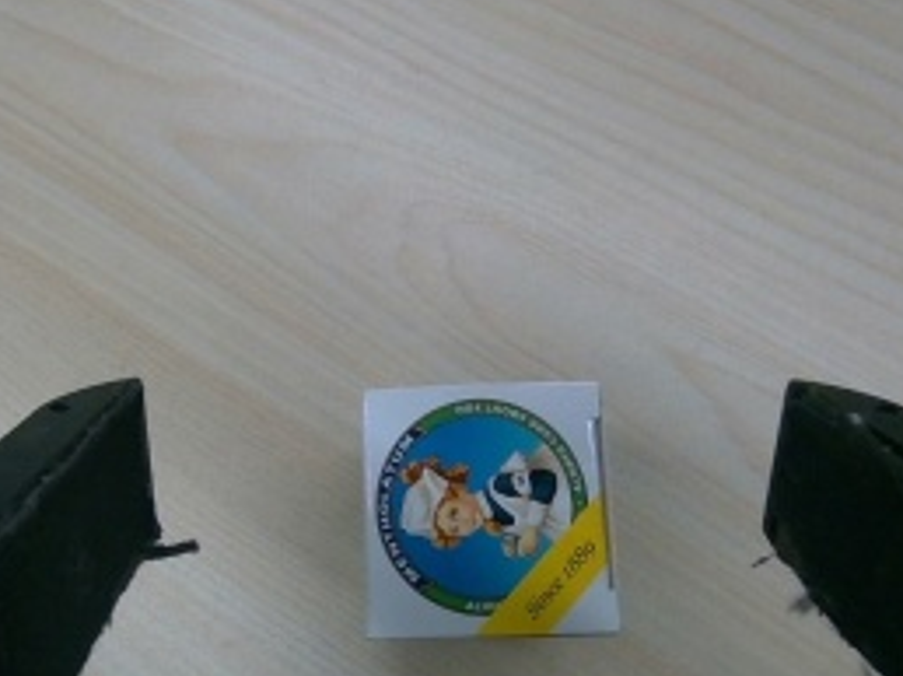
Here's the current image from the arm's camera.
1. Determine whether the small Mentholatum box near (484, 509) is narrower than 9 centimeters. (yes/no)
yes
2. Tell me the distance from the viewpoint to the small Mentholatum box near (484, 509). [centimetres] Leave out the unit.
13.4
